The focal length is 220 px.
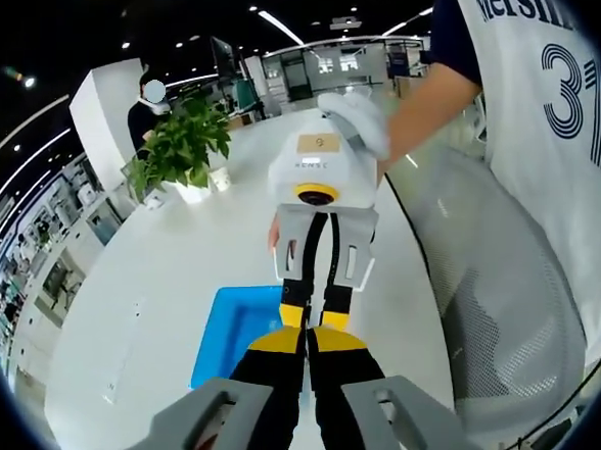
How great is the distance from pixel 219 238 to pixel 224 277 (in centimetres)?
13.5

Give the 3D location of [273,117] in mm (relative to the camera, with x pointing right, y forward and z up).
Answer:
(-227, 1625, 887)

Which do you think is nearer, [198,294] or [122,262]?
[198,294]

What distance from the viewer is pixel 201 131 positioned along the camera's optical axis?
55.2cm

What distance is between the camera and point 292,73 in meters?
4.848

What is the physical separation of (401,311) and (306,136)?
263mm

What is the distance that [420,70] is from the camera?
11.697 feet

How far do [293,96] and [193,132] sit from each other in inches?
227.01

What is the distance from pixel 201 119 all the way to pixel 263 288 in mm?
548

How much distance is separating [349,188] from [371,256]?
0.065 meters

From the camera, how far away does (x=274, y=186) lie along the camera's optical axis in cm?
13.5

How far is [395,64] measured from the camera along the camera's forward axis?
412.3 centimetres

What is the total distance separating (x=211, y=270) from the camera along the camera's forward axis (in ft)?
1.387

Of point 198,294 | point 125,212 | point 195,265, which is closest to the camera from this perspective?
point 198,294

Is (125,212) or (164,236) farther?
(125,212)

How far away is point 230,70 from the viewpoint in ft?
4.623

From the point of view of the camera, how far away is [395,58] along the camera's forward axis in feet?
13.154

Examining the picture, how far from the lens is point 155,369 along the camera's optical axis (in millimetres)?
256

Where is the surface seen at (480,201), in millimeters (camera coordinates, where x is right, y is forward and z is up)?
(267, 237, 38)

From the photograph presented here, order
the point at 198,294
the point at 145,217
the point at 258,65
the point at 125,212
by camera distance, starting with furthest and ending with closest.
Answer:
the point at 258,65 → the point at 125,212 → the point at 145,217 → the point at 198,294

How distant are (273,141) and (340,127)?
0.998m

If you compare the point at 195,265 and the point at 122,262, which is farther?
the point at 122,262

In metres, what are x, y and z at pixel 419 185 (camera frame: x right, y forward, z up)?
(0.250, 0.402, 0.086)
